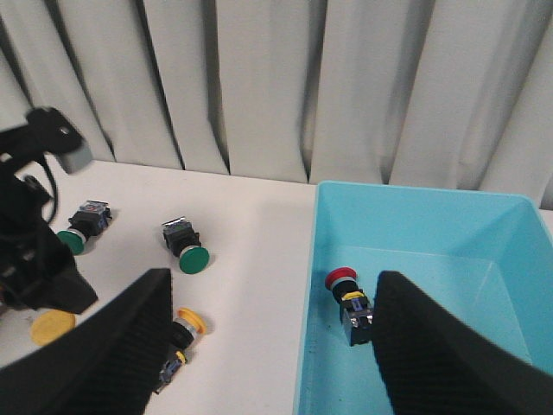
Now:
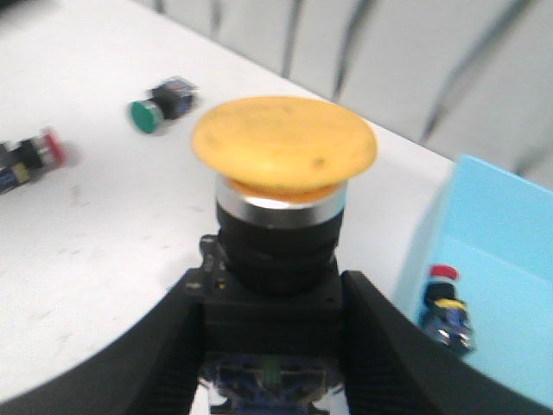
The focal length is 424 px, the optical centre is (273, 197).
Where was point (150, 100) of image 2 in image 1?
[70, 228]
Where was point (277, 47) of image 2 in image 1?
[167, 149]
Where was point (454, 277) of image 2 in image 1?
[351, 275]
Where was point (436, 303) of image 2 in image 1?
[342, 298]
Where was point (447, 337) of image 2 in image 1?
[355, 321]
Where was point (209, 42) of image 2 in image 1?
[111, 164]
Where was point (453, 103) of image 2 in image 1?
[311, 144]
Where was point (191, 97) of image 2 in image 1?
[108, 211]
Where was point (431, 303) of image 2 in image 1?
[340, 299]
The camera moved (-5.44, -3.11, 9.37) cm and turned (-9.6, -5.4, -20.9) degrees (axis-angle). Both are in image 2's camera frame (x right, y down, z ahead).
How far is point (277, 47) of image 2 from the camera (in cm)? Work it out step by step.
Same point in image 1: (167, 149)
Lens distortion: small
Corrected for the turn = (167, 149) rotated by (9.6, 5.4, 20.9) degrees = (242, 49)
Disparity in x = 242 - 277 = -35 px
Pixels from centre = 242 - 273 = -31 px
Depth = (focal length × move right - pixels from centre × move ahead) / disparity = (424 × (-5.44) - (-31) × 9.37) / (-35) = (-2306.56 - (-290.47)) / (-35) = -2016.09 / (-35) = 57.6 cm
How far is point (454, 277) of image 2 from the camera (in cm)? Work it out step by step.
Same point in image 1: (351, 275)
Lens distortion: small
Corrected for the turn = (351, 275) rotated by (9.6, 5.4, 20.9) degrees = (370, 235)
Disparity in x = 370 - 454 = -84 px
Pixels from centre = 370 - 273 = 97 px
Depth = (focal length × move right - pixels from centre × move ahead) / disparity = (424 × (-5.44) - 97 × 9.37) / (-84) = (-2306.56 - 908.89) / (-84) = -3215.45 / (-84) = 38.3 cm
